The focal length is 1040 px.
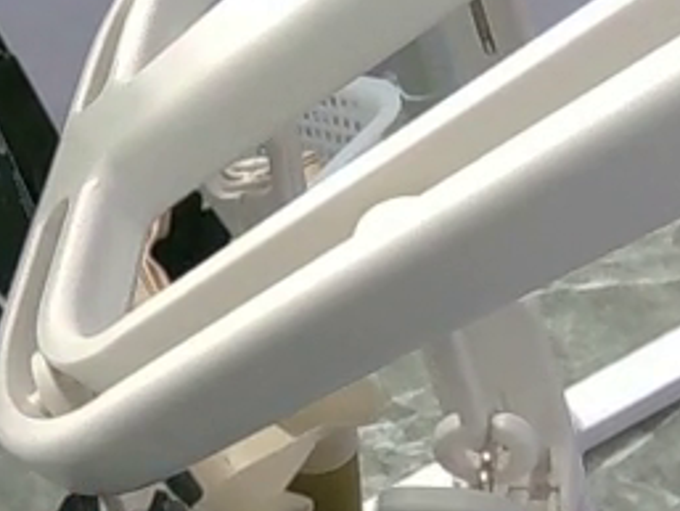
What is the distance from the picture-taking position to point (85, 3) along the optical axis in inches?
32.96

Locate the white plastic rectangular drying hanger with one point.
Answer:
(572, 160)

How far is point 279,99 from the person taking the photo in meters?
0.16

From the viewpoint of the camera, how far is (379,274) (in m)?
0.11

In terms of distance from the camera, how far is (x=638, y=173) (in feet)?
0.34

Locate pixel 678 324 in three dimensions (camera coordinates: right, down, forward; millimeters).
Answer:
(195, 42, 648)

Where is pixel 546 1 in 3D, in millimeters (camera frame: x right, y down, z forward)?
(151, -189, 854)

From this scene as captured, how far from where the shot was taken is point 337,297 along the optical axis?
116 mm

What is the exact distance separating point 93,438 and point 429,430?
1.719 feet

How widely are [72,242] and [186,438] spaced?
1.64 inches

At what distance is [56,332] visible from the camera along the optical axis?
139 mm

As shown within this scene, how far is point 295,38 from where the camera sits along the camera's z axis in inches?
5.91

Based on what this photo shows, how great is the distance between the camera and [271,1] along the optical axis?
152 millimetres
